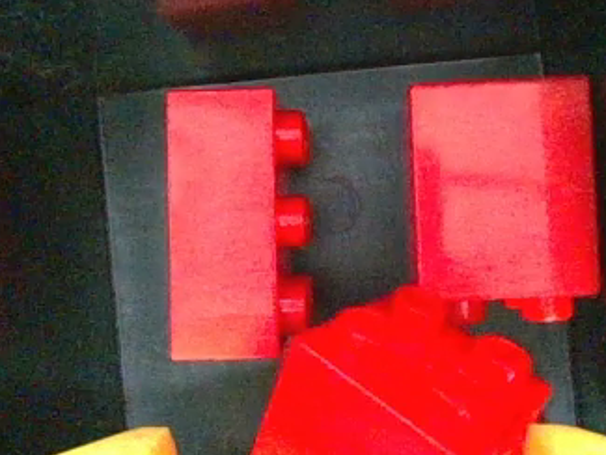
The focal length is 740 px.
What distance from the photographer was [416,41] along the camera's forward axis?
139 millimetres

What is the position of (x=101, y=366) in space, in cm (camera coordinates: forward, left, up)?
(15.3, 4.1, -2.8)

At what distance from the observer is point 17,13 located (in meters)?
0.100

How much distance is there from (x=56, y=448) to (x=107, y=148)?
0.209ft

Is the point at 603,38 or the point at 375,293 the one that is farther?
the point at 375,293

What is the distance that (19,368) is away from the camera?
12.0 centimetres

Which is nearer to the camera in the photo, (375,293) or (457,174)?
(457,174)

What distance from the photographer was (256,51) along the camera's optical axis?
0.135 m

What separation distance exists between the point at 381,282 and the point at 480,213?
0.038m

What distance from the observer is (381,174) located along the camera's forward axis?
0.518 feet

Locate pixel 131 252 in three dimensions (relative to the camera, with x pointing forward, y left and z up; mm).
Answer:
(162, 37, -5)

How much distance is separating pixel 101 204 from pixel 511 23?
0.091 metres

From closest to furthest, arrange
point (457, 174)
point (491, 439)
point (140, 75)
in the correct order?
point (491, 439)
point (457, 174)
point (140, 75)

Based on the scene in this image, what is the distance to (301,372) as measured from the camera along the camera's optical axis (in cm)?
11.3

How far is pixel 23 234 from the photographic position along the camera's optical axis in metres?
0.124

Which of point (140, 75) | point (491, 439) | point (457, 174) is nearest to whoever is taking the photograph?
point (491, 439)

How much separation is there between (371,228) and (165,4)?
0.238ft

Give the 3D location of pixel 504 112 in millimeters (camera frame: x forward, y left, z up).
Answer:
(125, -35, 20)

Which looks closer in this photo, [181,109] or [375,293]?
[181,109]

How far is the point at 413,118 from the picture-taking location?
12.7cm

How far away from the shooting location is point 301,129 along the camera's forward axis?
139mm

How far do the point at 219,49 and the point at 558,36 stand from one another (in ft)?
0.216
